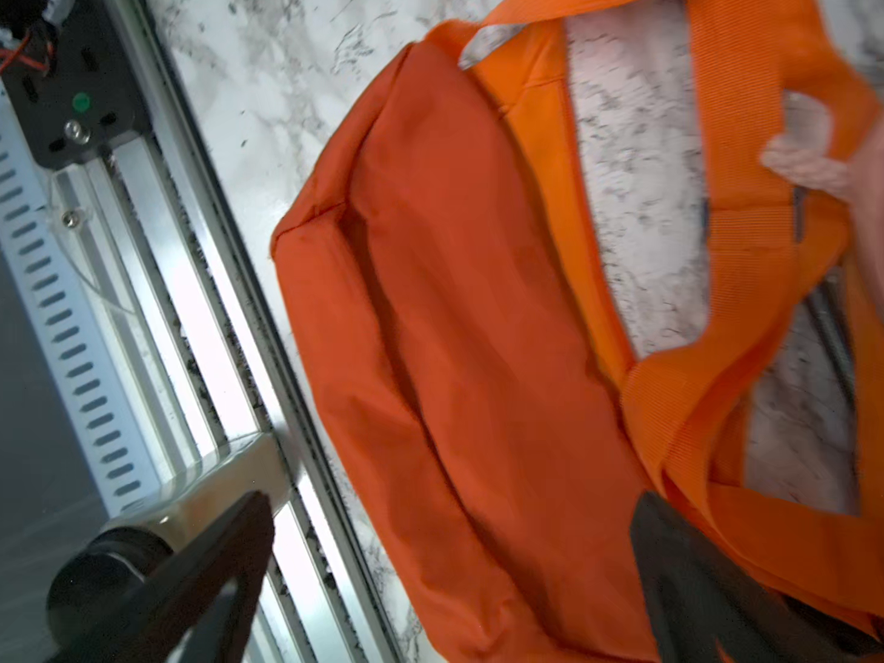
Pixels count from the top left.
fingertips to the orange bag at (470, 366) along approach axis: 119 mm
end effector to the orange strap at (854, 565) axial: 64 mm
finger alignment to the orange strap at (854, 565): 200 mm right; 119 mm down
